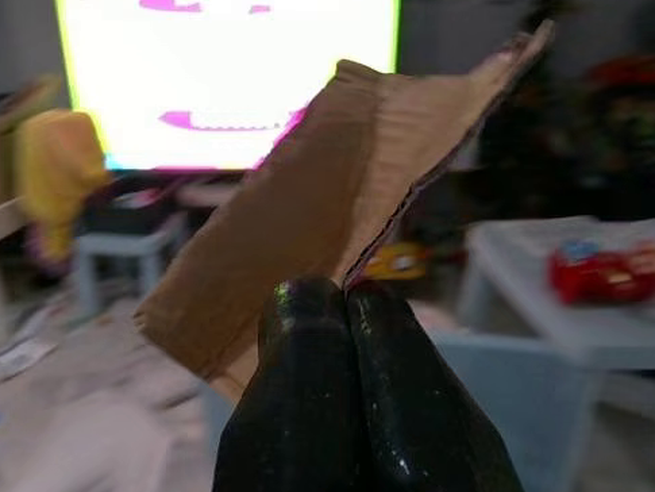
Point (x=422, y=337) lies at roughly 8 cm from the camera.
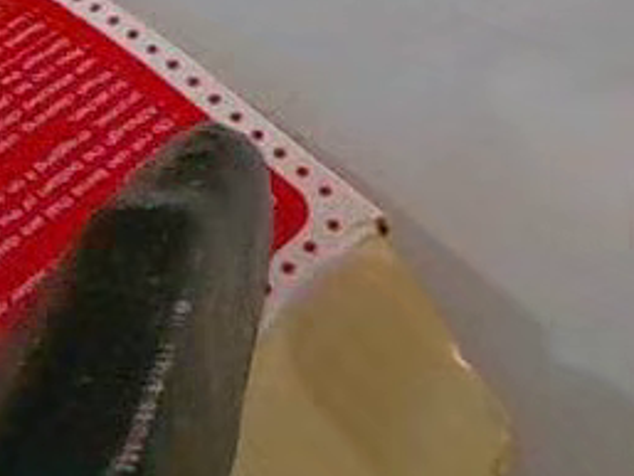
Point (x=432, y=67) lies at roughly 17 cm from the camera.
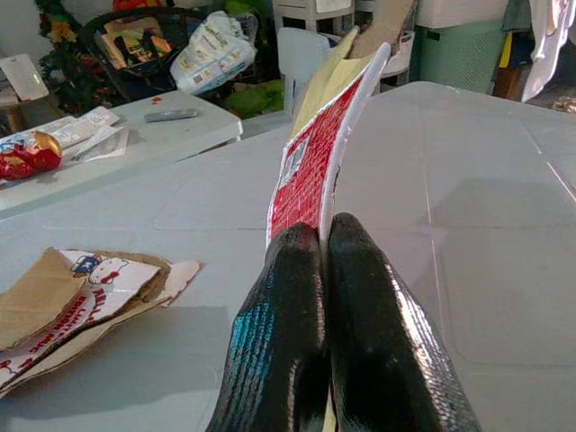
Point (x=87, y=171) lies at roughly 94 cm from the camera.
